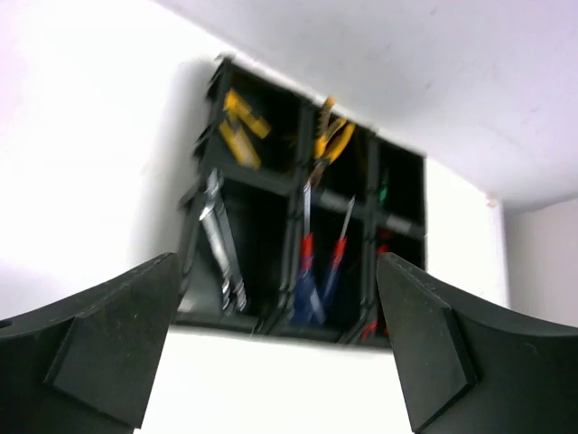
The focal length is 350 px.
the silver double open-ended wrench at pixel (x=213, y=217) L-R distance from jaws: 92 mm to the left
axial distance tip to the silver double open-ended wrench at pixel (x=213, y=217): 202 mm
